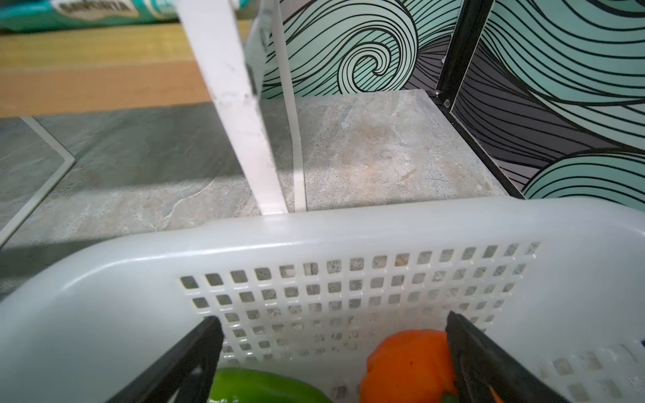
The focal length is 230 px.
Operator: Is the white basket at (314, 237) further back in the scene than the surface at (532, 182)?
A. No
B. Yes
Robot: A
